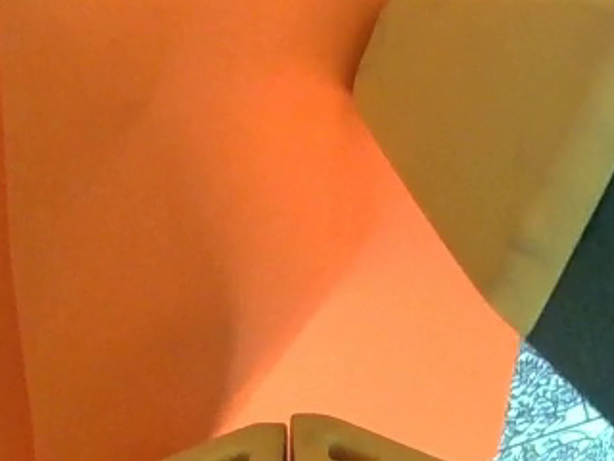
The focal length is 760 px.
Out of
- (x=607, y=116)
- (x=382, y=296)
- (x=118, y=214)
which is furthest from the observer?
(x=382, y=296)

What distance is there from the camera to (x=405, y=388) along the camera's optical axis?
131mm

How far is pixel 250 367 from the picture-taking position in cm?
10.9

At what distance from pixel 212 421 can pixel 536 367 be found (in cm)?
7.5

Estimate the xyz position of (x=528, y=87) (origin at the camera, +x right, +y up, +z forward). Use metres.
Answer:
(0.021, 0.014, 0.072)

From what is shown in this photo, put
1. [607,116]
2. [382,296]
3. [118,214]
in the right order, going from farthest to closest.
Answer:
[382,296]
[118,214]
[607,116]

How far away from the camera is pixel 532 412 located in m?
0.16

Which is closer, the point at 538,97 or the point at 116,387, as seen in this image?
the point at 538,97

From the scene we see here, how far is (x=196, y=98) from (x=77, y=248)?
0.02m

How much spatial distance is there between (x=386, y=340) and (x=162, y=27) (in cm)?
6.4

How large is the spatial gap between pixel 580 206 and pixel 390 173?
1.63 inches

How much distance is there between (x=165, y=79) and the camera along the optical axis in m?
0.08

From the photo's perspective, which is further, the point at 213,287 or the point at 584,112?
the point at 213,287

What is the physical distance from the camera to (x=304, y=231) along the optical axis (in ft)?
0.34

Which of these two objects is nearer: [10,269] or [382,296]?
[10,269]

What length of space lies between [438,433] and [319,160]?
0.216ft

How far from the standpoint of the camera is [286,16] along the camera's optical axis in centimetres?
8.9

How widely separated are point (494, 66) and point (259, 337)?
0.05 m

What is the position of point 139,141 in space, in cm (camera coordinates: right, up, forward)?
(-1.9, 1.0, 8.5)

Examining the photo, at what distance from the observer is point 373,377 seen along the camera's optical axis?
12.5 centimetres

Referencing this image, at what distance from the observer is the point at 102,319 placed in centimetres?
9.2

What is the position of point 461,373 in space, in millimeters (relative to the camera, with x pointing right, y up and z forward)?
(27, -25, 138)

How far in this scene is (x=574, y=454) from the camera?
0.587 feet
